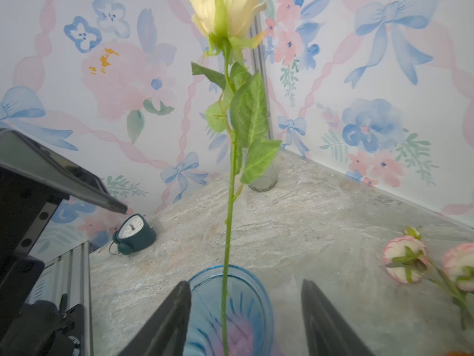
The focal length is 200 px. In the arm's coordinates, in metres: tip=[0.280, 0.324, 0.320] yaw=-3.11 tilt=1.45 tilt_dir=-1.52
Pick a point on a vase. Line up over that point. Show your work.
Vase: at (258, 334)
Spot straight below the gripper: below the picture
Gap right in the picture ≈ -0.005 m
Gap up in the picture ≈ 0.019 m
Picture right, in the arm's axes = (cos(yaw), sin(yaw)) = (cos(-3.11), sin(-3.11)) = (-1.000, -0.032)
Picture up, in the arm's axes = (-sin(yaw), cos(yaw)) = (0.032, -1.000)
Move = gap right · picture right + gap up · picture up = -0.005 · (-1.000, -0.032) + 0.019 · (0.032, -1.000) = (0.006, -0.019) m
New position = tip + move = (0.280, 0.324) + (0.006, -0.019) = (0.286, 0.305) m
Distance to move = √(0.006² + (-0.019)²) = 0.01992 m
Lined up before the move (within 0.02 m)? 0.01992 < 0.02, so yes
